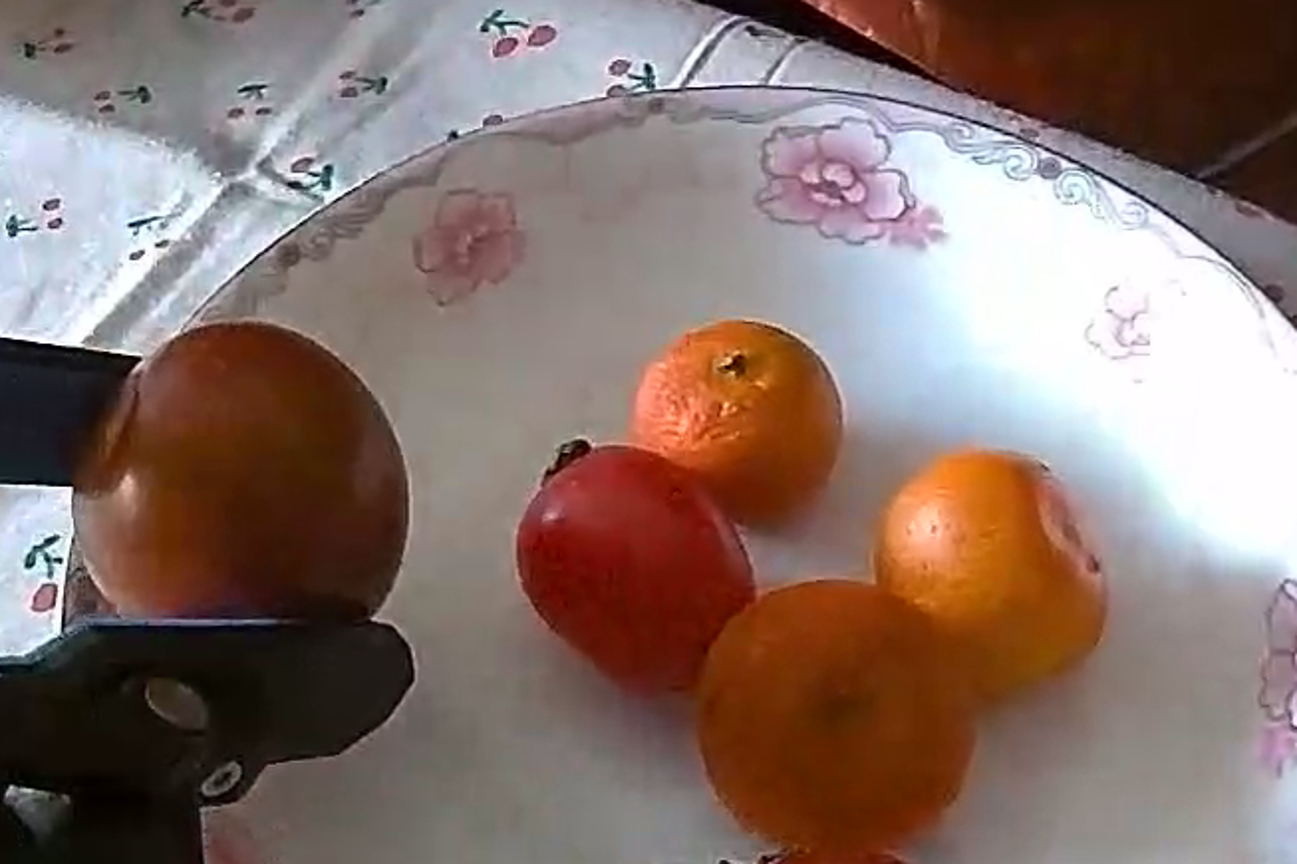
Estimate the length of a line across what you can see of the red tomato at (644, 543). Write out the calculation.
True span: about 2.8 cm
Endpoints: (571, 649), (692, 475)
Apparent span = sqrt((692 - 571)^2 + (649 - 475)^2) = 212 px
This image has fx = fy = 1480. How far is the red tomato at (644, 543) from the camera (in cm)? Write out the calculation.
Depth = focal length * true span / apparent span = 1480 * 2.8 / 212 = 19.5 cm
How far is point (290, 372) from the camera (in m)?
0.163
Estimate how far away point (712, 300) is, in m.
0.246
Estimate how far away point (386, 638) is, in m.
0.168
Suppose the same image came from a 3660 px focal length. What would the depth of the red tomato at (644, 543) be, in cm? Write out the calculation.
Depth = focal length * true span / apparent span = 3660 * 2.8 / 212 = 48.3 cm
